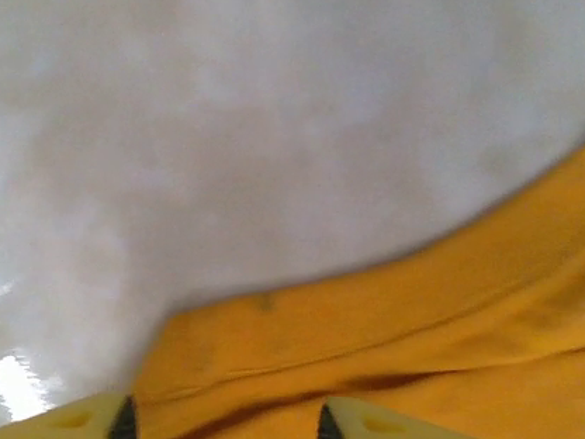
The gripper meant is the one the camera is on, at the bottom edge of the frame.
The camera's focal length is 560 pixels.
forward end effector travel left to the orange cloth at (528,335):
53 millimetres
TCP lateral offset to the orange cloth at (528,335):
right 83 millimetres
